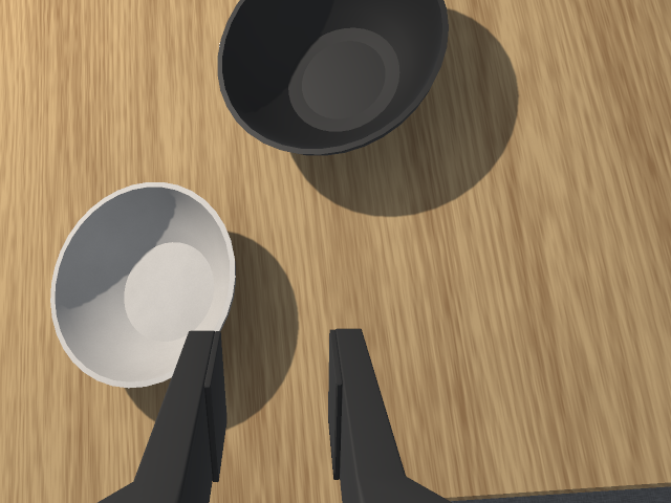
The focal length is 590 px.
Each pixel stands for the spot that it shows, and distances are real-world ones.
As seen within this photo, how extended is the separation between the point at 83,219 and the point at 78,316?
2.23 inches

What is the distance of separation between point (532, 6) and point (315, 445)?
0.270 metres

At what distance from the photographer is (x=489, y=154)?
1.070 ft

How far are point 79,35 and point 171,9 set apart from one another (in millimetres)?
75

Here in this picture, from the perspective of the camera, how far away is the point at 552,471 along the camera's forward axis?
0.927ft

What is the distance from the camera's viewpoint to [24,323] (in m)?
0.374

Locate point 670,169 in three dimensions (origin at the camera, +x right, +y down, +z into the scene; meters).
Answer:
(0.164, -0.040, 0.302)

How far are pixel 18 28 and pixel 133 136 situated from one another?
0.492 feet

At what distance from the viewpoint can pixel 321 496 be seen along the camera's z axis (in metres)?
0.304

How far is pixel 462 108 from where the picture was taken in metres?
0.336

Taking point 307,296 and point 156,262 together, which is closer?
point 307,296

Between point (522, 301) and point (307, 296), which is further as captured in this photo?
point (307, 296)

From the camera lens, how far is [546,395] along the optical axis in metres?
0.291

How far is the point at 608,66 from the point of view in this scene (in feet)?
1.056

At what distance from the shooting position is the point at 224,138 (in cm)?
36.9

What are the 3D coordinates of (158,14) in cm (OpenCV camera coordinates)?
(-12.3, -16.5, 40.7)
